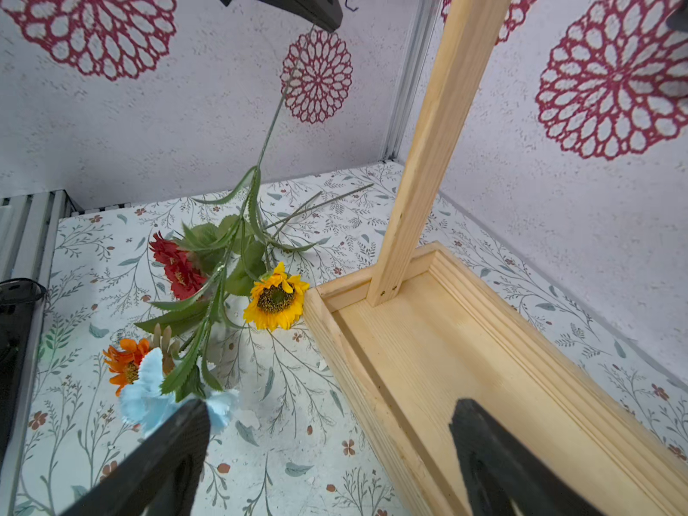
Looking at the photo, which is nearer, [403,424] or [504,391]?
[403,424]

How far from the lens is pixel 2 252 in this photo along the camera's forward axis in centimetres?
38.2

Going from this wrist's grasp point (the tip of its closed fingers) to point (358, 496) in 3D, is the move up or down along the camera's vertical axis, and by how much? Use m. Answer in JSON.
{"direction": "down", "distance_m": 0.157}

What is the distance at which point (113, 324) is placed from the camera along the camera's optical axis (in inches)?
13.44

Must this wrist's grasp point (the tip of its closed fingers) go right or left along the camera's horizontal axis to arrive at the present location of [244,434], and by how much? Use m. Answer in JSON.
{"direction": "left", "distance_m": 0.097}

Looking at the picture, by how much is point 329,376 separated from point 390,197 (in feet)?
1.347

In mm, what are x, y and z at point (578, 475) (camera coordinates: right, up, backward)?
(239, -208, -312)

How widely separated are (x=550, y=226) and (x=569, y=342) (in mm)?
206

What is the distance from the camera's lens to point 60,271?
1.240 ft

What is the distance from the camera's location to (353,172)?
69.5 centimetres

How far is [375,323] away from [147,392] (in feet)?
0.870

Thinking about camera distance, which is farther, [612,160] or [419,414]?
[612,160]

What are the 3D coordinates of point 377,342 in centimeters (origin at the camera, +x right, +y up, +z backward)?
(4.3, -10.1, -38.0)

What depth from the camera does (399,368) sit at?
360 millimetres

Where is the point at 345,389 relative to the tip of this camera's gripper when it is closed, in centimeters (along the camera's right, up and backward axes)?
(0.4, -8.6, -22.4)

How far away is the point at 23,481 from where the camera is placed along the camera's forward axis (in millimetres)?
236

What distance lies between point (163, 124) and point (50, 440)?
0.466 meters

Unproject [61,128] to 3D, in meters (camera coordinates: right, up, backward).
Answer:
(-0.459, 0.196, -0.441)

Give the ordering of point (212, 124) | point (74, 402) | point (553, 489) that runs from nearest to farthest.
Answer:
point (553, 489)
point (74, 402)
point (212, 124)

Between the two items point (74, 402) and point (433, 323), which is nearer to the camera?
point (74, 402)

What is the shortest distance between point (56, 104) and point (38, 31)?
0.090m

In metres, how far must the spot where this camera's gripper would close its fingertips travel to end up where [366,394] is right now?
0.205

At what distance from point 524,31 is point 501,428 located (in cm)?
64.0

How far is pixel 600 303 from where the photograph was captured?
20.10 inches

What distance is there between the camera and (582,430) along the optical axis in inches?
13.59

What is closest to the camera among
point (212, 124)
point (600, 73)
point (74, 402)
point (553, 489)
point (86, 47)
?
point (553, 489)

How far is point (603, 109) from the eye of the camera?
44.7cm
